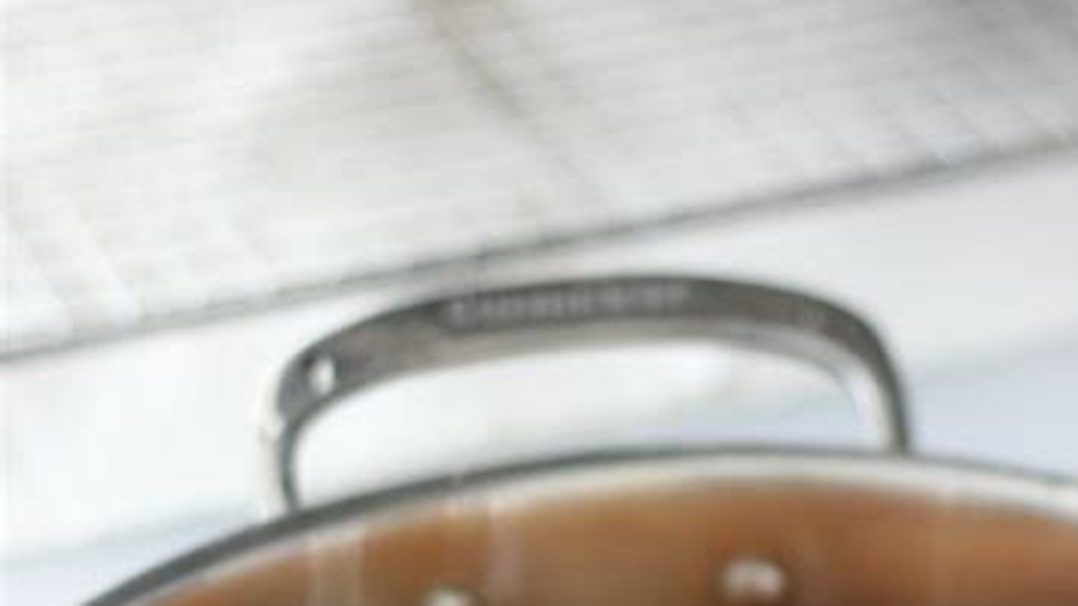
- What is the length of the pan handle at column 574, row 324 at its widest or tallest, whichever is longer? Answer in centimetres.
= 9.8
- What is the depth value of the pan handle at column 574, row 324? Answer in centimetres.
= 83.2
